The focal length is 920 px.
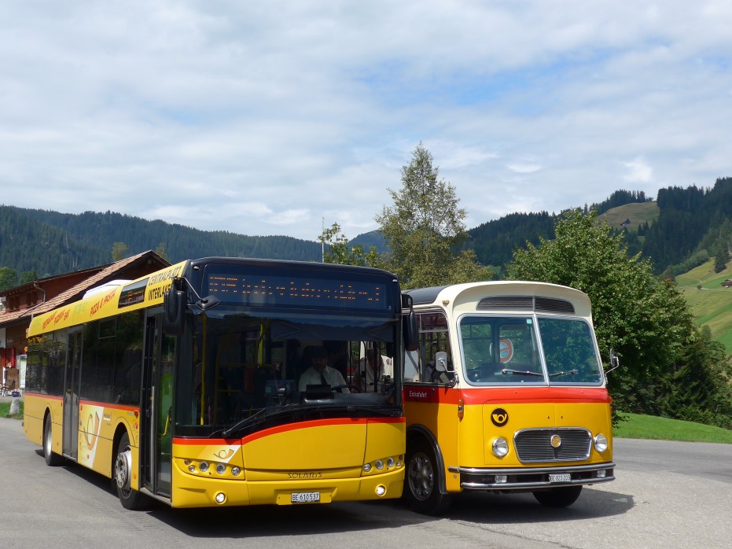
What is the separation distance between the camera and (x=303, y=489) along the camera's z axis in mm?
9637

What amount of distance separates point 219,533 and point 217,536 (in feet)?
0.57

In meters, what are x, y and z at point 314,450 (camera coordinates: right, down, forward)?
(-0.55, 1.85, 9.64)

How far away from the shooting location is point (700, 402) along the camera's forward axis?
7115 centimetres

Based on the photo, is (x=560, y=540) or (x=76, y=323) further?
(x=76, y=323)

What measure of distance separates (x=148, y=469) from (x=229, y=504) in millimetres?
1605

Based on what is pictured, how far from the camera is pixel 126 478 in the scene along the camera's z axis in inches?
448

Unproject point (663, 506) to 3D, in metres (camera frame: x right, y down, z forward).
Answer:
(3.84, 3.00, 11.85)

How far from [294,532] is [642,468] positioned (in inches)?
384

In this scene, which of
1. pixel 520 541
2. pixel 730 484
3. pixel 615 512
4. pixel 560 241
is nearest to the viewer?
pixel 520 541

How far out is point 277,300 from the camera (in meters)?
9.82

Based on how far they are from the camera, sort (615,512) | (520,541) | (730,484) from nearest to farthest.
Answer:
(520,541)
(615,512)
(730,484)

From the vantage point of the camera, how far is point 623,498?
1270cm

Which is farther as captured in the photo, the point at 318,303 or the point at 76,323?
the point at 76,323

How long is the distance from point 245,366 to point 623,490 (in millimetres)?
6840

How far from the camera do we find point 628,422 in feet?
143

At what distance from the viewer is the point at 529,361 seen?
35.8 feet

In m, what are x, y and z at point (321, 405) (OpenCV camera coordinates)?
(-0.47, 1.40, 9.78)

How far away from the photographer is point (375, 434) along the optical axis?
33.1ft

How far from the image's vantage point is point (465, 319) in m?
11.0

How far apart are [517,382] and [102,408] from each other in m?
5.87

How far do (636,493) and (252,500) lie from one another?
630 centimetres
